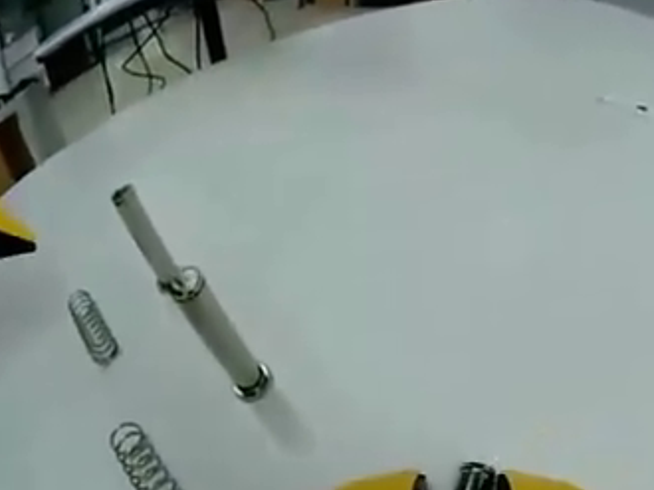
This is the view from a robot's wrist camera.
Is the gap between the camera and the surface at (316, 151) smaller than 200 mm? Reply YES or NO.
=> NO
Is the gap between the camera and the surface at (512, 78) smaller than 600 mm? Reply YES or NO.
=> YES
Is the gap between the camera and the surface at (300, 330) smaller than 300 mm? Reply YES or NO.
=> YES
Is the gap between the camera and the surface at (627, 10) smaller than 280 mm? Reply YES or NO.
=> NO
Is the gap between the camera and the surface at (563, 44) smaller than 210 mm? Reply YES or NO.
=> NO
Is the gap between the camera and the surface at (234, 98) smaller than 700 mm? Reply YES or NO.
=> YES
